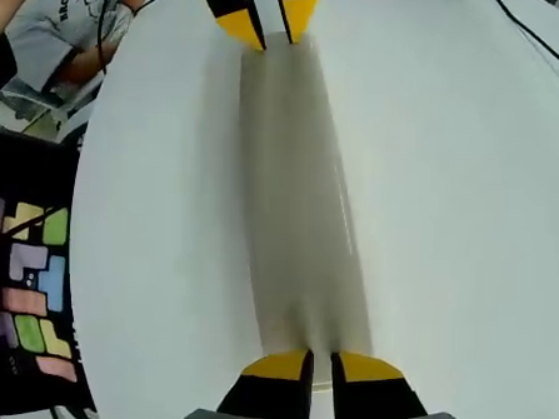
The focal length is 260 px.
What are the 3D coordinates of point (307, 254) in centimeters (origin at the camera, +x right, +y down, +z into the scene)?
(1.3, 2.2, 12.6)

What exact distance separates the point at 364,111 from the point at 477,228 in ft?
0.374

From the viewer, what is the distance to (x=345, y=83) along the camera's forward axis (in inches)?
7.23

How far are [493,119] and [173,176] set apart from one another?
26.0 cm

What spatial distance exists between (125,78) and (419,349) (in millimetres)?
369

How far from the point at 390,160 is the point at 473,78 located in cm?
13.5

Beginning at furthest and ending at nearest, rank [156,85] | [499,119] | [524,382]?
[156,85], [499,119], [524,382]

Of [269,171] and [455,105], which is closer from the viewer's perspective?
[269,171]

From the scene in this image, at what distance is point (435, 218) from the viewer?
14.7 cm

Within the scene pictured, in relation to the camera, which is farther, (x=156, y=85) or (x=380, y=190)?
(x=156, y=85)

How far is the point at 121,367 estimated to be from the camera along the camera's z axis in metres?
0.154

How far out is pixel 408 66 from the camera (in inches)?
7.15

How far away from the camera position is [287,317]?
0.119 metres

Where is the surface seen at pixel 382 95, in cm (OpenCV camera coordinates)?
(7.4, -8.8, 17.6)

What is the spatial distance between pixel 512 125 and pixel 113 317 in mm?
366

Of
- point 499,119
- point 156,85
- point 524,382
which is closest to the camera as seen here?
point 524,382

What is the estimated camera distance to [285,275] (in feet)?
0.409

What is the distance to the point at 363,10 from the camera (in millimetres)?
211

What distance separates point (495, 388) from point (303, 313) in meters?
0.157

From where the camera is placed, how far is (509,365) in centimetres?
10.7

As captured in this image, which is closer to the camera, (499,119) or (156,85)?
(499,119)

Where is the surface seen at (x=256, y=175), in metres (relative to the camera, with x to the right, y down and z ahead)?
(-0.013, -0.019, 0.144)

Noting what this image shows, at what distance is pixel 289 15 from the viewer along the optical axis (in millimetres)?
138
